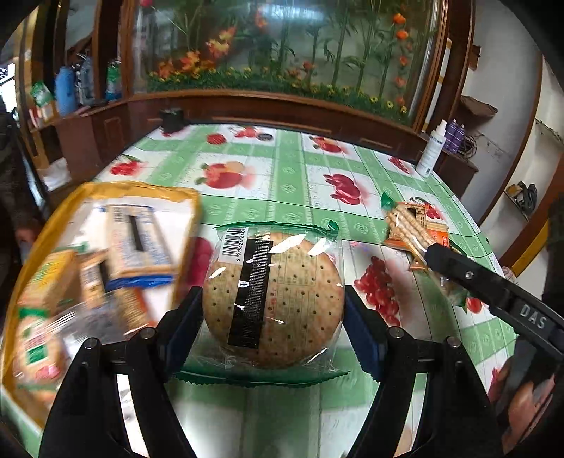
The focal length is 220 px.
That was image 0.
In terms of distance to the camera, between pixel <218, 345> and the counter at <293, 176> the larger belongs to the counter at <293, 176>.
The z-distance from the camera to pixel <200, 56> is 32.5 in.
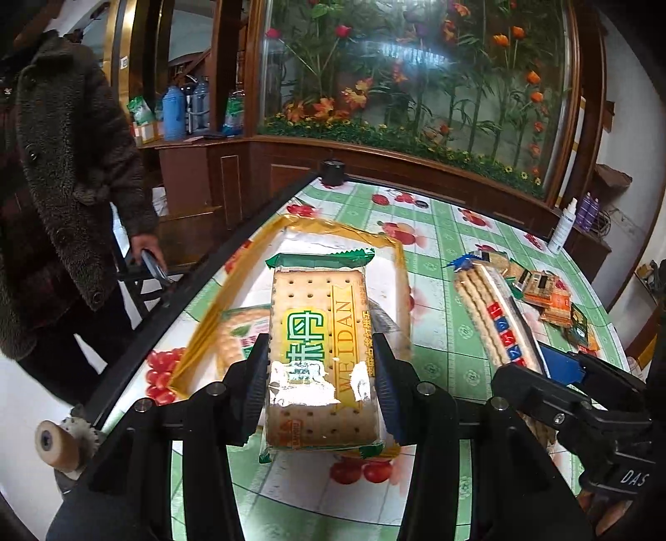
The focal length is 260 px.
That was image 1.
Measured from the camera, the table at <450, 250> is 17.0 in away.
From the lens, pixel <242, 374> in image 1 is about 3.4 in away.
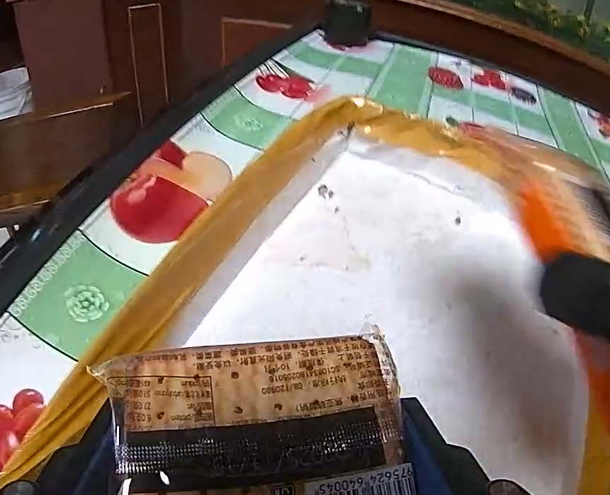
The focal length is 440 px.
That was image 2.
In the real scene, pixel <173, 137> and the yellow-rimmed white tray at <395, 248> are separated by 6.3 in, point to point.
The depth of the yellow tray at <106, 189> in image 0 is 8.8 in.
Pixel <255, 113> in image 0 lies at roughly 41.4 in from the camera.
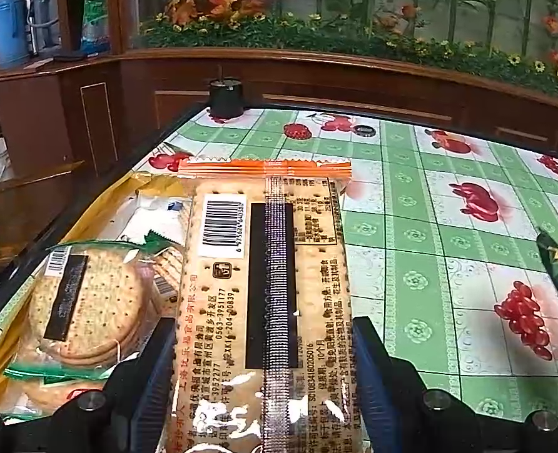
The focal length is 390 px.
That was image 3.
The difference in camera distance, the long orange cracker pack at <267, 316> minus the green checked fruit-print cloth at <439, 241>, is -10.2 in.
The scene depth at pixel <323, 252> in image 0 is 4.6 in.
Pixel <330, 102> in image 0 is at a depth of 40.0 in.
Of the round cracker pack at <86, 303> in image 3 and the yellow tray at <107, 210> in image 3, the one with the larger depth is the yellow tray.
